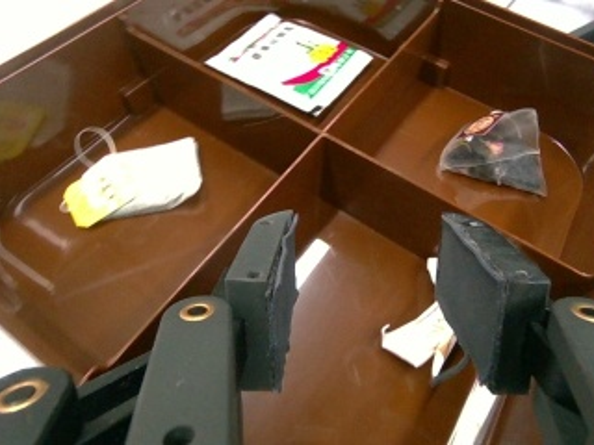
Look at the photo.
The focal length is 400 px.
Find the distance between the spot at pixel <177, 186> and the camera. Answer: ~211 millimetres
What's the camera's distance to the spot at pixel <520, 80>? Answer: ~226 millimetres
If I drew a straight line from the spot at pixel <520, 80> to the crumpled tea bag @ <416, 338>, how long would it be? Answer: ~167 millimetres
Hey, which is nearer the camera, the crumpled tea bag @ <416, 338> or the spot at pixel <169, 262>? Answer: the crumpled tea bag @ <416, 338>
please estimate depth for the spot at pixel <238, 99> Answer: ~197 millimetres
